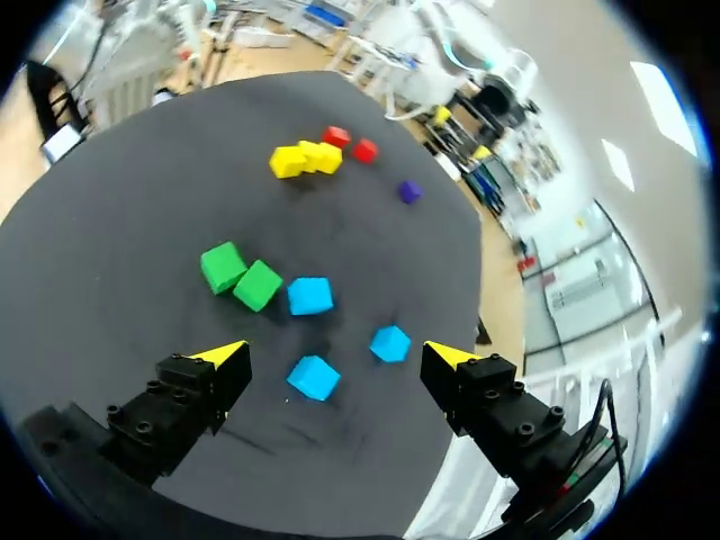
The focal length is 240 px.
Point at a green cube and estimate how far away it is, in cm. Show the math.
Pixel: (255, 287)
Edge pixels: (243, 274), (271, 297)
Apparent size = √((271 - 243)² + (297 - 274)²) = 36 px
Physical size ≈ 3.0 cm
Depth = focal length × physical size / apparent size = 240 × 3.0 / 36 = 20.0 cm
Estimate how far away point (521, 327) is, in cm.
267.9
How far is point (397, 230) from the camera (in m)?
0.383
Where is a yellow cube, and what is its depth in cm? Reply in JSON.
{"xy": [288, 160], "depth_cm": 26.7}
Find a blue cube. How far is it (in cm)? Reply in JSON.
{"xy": [313, 377], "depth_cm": 18.5}
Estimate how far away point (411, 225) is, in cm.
41.2
